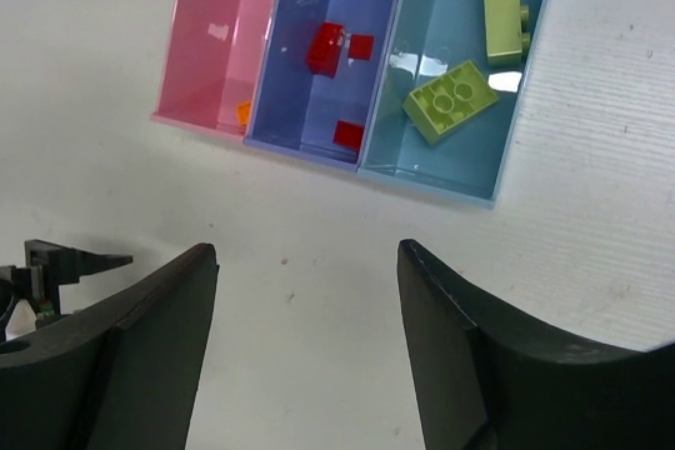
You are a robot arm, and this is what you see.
A gripper closing on the yellow-green lego at (436,106) needs an opening of about 1.2 in.
Physically, the yellow-green lego at (436,106) is about 2.1 in in length.
The picture puts the yellow-green lego at (436,106) at a depth of 11.8 in.
